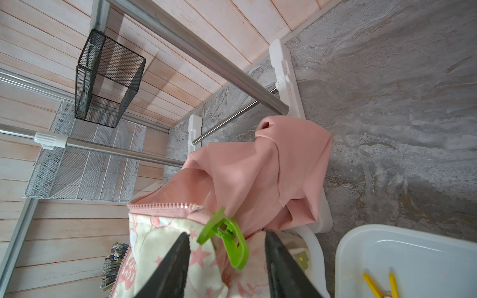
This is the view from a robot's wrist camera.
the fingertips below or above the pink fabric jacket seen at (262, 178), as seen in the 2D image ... below
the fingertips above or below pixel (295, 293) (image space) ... above
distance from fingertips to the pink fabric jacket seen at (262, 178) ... 7.4cm
